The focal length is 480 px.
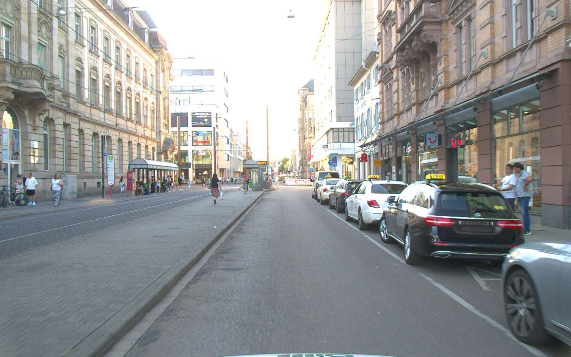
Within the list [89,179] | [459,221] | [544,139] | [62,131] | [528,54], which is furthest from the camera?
[89,179]

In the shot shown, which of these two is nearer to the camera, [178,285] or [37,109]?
[178,285]

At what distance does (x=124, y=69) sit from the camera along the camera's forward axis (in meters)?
52.4

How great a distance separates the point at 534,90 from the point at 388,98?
1957 centimetres

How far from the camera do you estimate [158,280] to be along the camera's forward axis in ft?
21.6

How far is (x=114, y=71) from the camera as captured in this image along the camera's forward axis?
49116mm

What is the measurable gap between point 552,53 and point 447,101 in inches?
318

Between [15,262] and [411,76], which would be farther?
[411,76]

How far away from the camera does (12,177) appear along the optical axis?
28.9m

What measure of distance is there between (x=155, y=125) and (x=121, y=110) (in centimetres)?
1394

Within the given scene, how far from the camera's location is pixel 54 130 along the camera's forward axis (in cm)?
3399

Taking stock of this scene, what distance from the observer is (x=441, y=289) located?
23.4 feet

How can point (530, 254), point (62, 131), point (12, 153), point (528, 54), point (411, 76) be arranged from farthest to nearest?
point (62, 131)
point (12, 153)
point (411, 76)
point (528, 54)
point (530, 254)

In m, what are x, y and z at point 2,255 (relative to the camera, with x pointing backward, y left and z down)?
(-9.55, 5.72, 1.51)

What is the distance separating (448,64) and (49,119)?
26.3 m

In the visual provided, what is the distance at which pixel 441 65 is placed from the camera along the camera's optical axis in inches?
836

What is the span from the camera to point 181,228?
1326 centimetres

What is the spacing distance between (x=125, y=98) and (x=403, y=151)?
3517 centimetres

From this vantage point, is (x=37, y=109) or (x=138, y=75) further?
(x=138, y=75)

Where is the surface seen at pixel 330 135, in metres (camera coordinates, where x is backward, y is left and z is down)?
(-61.73, -5.16, -4.86)

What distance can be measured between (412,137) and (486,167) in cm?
916

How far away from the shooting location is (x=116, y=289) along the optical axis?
19.6 ft

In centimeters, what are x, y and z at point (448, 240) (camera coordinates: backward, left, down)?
(-780, -257, 101)
